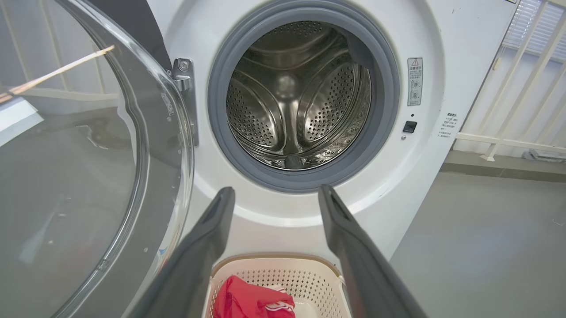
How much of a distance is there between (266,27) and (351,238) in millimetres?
313

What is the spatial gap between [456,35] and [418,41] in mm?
54

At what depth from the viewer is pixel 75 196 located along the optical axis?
0.18 m

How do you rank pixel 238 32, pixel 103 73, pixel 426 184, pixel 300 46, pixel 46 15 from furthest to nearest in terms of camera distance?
pixel 300 46
pixel 426 184
pixel 238 32
pixel 103 73
pixel 46 15

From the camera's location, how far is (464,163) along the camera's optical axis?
1.26m

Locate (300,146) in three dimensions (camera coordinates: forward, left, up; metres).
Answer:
(0.750, -0.066, 0.024)

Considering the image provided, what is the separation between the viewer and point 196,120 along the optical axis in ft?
1.15

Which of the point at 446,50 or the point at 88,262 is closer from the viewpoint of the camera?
the point at 88,262

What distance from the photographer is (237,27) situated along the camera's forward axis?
30.3cm

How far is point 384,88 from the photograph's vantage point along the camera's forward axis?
1.182 feet

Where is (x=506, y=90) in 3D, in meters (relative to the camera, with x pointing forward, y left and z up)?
(1.167, -1.284, 0.364)

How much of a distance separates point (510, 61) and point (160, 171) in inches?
67.63

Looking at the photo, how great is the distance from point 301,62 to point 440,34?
14.01 inches

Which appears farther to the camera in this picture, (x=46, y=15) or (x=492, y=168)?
(x=492, y=168)

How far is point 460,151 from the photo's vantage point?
53.81 inches

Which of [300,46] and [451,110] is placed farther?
[300,46]

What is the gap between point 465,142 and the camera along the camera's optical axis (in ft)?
4.38

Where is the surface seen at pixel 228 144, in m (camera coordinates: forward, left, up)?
(0.380, 0.093, 0.016)

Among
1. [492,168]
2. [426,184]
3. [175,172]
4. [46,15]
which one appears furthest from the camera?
[492,168]

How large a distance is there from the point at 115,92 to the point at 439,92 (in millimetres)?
452

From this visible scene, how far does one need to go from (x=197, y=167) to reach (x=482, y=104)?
159.6 cm

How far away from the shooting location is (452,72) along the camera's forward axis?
1.116 feet

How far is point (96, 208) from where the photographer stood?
0.20 meters
